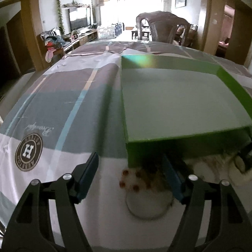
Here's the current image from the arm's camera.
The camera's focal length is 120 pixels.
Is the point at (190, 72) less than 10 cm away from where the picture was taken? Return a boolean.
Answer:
False
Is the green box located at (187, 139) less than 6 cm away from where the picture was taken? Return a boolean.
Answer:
False
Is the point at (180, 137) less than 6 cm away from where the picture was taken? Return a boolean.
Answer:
False
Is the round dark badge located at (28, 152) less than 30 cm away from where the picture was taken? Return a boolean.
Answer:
True
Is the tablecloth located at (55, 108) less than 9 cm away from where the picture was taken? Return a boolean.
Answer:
False
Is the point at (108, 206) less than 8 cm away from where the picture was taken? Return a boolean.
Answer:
False
